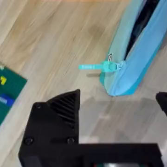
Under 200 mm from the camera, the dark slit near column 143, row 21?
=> No.
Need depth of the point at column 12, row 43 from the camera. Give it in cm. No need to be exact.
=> Approx. 44 cm.
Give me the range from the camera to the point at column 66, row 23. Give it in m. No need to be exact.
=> Approx. 0.43 m.
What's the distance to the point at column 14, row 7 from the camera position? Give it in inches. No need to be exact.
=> Approx. 19 in.
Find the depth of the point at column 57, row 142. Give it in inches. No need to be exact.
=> Approx. 4 in.
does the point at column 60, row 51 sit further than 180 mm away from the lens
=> Yes.
